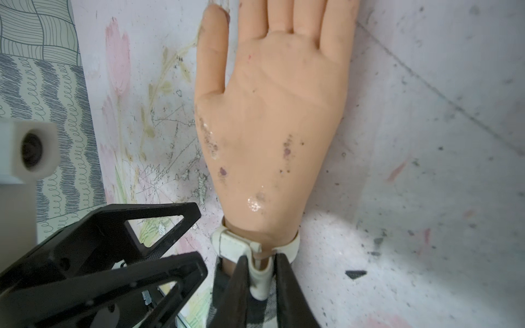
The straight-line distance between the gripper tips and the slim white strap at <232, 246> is 1.8 cm.
